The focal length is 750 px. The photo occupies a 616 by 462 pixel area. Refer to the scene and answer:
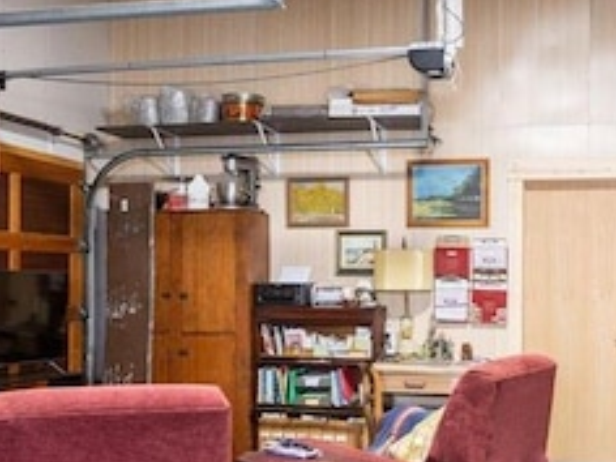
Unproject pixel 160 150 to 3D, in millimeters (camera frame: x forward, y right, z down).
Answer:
(5952, -1091, -597)

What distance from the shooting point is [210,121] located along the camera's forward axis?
5.57 metres

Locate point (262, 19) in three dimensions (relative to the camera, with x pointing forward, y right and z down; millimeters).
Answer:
(6135, -325, -1638)

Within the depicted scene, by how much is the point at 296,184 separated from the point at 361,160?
0.54m

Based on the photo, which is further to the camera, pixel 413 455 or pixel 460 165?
pixel 460 165

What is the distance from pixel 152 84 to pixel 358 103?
192 cm

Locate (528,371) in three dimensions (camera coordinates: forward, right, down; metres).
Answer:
(2.91, 0.89, 0.57)

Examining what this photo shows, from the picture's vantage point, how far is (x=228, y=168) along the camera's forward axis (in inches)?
225

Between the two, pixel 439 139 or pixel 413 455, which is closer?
pixel 413 455

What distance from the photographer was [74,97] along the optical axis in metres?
6.10

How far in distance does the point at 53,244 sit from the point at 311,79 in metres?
2.27

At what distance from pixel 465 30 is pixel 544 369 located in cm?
329

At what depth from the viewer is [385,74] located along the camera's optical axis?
228 inches

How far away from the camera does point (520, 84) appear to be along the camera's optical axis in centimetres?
545

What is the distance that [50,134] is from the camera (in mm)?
5754

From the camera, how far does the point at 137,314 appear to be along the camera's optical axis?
5.70 meters

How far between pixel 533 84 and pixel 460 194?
946 mm

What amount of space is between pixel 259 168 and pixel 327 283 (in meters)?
1.03

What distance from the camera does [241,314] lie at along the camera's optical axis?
5.40 metres

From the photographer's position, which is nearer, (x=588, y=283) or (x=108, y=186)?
(x=588, y=283)

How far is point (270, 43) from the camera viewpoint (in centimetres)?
607

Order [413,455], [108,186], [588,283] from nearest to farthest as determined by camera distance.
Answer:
[413,455]
[588,283]
[108,186]

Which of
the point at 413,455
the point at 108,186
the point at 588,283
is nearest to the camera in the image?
the point at 413,455
